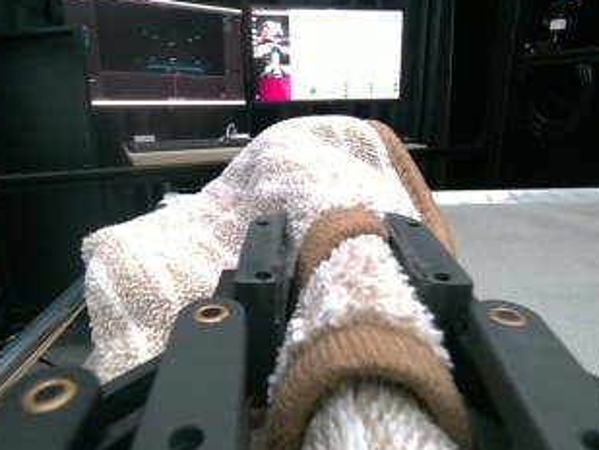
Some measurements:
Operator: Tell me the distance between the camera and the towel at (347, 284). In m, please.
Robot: 0.08 m
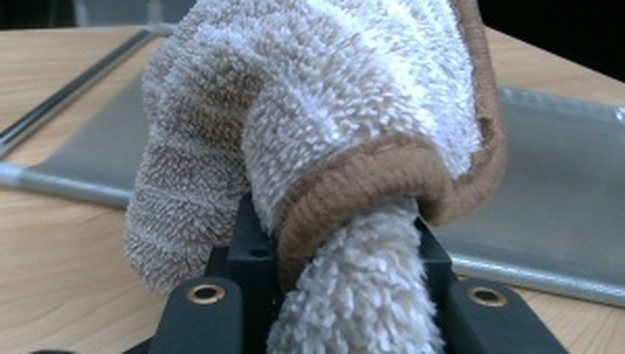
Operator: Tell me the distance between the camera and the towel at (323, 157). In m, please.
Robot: 0.08 m
